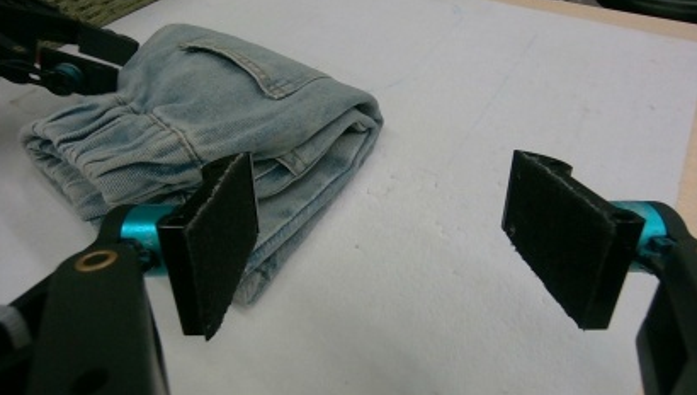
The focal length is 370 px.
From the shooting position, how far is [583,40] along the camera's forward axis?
323 mm

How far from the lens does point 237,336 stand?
0.179 metres

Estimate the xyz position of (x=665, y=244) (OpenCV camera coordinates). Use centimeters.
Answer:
(6.4, 0.9, 7.4)

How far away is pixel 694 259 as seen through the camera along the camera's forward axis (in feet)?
0.217

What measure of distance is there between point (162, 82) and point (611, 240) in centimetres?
23.6

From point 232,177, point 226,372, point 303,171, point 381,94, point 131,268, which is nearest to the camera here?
point 131,268

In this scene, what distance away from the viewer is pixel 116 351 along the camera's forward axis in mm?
50

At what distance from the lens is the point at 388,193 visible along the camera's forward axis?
0.749 ft

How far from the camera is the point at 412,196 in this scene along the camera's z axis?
0.738 feet

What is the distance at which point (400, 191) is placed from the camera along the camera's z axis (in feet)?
0.749

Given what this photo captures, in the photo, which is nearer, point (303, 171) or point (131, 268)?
point (131, 268)

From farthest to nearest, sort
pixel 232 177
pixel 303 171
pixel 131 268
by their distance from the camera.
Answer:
pixel 303 171 > pixel 232 177 > pixel 131 268

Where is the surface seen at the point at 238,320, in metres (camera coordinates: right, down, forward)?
(-0.054, 0.061, 0.184)

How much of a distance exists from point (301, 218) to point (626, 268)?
6.14 inches

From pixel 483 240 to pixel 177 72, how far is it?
0.680 ft

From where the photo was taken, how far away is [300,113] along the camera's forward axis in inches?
8.31

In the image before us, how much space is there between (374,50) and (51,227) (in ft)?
0.922

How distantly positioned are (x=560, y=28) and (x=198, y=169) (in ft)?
1.131

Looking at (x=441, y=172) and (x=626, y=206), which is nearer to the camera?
(x=626, y=206)

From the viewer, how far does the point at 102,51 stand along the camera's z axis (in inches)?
11.28

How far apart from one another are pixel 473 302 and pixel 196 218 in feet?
0.483

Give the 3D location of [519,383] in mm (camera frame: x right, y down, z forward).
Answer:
(73, 80, 157)

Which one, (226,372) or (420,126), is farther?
(420,126)
